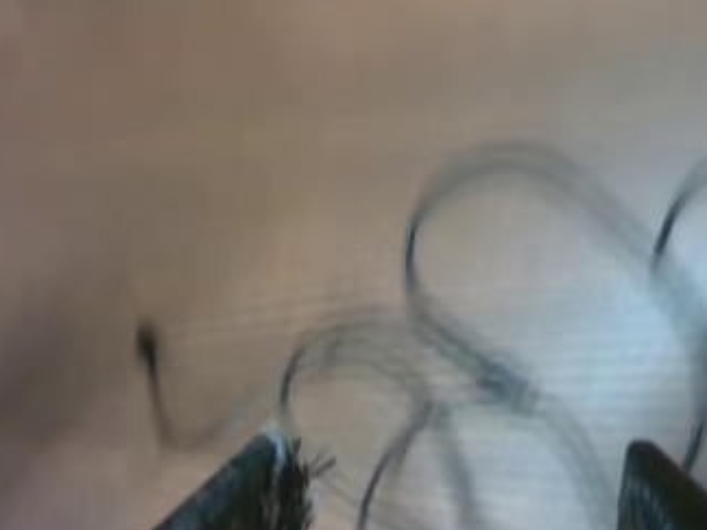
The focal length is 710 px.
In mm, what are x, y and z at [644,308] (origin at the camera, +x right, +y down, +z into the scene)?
(165, 25, 383)

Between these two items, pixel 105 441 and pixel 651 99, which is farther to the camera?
pixel 105 441

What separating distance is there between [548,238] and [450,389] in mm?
108

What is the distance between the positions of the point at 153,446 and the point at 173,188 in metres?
0.180

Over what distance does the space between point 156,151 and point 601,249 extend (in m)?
0.333

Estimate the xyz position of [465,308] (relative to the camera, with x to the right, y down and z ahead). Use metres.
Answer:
(0.070, 0.027, 0.430)

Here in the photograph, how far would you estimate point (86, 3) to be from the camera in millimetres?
594

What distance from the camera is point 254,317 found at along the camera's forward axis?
0.495 m

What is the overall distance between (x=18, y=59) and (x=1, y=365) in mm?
246

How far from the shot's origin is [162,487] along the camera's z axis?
514mm

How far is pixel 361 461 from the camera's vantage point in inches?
17.77

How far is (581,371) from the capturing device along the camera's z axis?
1.299 ft

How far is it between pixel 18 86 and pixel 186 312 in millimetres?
257

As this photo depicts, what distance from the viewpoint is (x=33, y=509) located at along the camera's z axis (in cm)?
56.1

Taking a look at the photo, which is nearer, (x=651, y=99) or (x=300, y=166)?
(x=651, y=99)

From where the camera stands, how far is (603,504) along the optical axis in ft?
1.262

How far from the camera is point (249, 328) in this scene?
0.496 meters

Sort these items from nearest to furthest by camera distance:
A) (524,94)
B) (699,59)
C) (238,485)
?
1. (238,485)
2. (699,59)
3. (524,94)

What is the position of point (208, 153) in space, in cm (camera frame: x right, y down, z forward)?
(-10.1, -8.1, 52.6)

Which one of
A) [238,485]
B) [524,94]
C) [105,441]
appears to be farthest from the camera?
[105,441]

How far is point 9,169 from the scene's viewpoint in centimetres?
60.9

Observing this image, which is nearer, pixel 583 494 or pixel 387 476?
pixel 583 494

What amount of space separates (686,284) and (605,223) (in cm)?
5.7
